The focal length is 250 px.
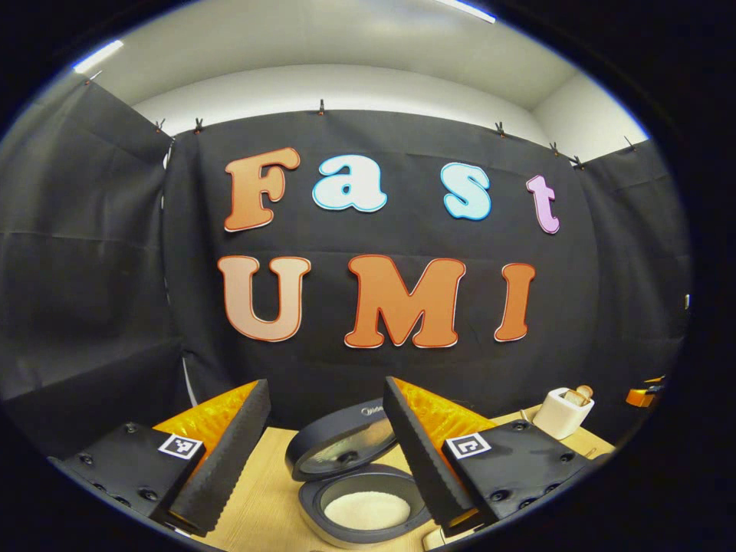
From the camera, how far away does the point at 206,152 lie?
699 mm

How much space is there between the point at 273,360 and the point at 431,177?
87.9 centimetres

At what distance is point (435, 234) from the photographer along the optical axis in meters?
0.74

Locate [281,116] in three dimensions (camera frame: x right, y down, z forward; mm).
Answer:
(-300, -717, 729)

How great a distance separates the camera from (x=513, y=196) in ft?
2.57

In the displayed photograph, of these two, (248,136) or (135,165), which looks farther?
(248,136)

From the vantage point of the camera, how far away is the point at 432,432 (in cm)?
8.5

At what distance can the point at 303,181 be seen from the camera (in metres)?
0.73

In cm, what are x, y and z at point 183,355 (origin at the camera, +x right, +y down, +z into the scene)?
(-70.2, 36.0, 70.8)

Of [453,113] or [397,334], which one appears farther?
[453,113]

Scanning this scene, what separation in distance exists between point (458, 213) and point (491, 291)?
31.2 centimetres

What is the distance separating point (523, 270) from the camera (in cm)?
77.1

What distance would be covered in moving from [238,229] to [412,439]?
0.81 m

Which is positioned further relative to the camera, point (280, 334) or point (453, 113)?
point (453, 113)

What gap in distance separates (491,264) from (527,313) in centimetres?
26.9

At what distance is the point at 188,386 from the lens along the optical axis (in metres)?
0.70

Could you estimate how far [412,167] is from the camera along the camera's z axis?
756 millimetres

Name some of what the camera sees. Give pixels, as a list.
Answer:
- dark round rice cooker [360,498]
